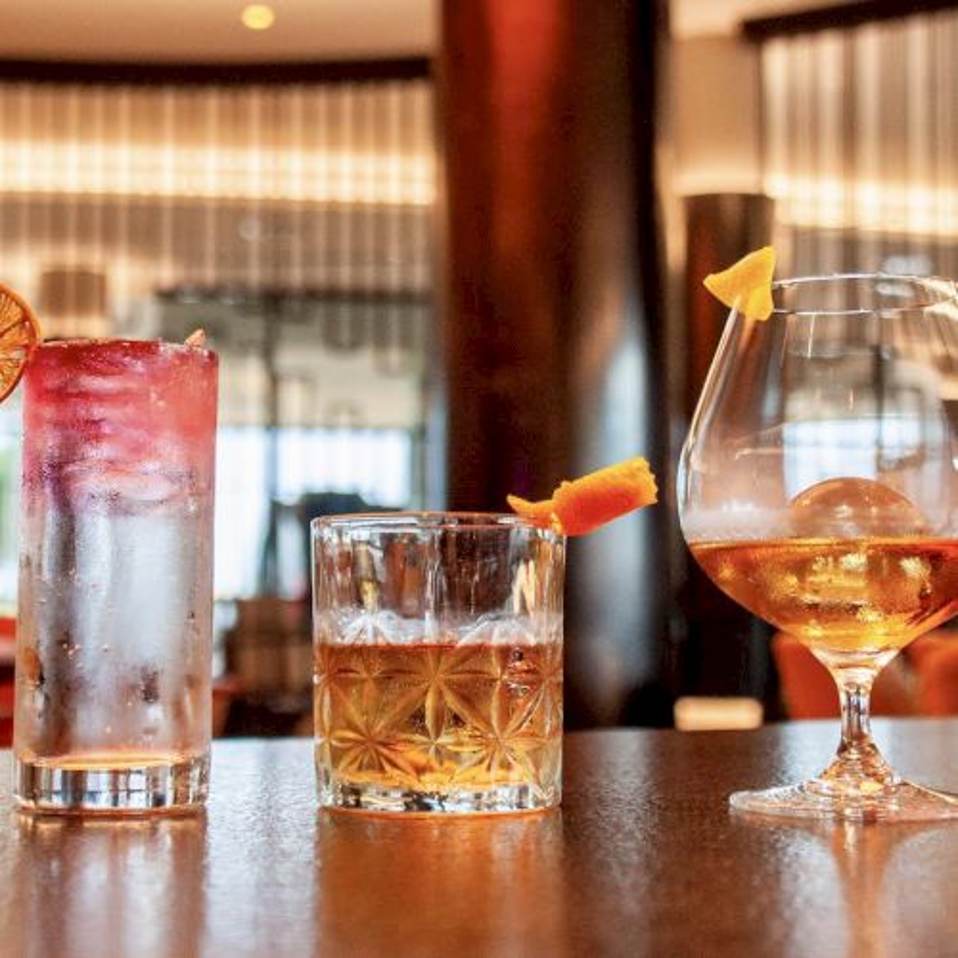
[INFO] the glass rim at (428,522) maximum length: 82 mm.
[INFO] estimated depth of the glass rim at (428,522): 866 mm.
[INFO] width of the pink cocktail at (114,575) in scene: 61 mm.
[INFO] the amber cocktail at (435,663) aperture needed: 80 mm.
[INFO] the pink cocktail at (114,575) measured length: 153 mm.
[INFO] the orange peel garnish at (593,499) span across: 17 mm.
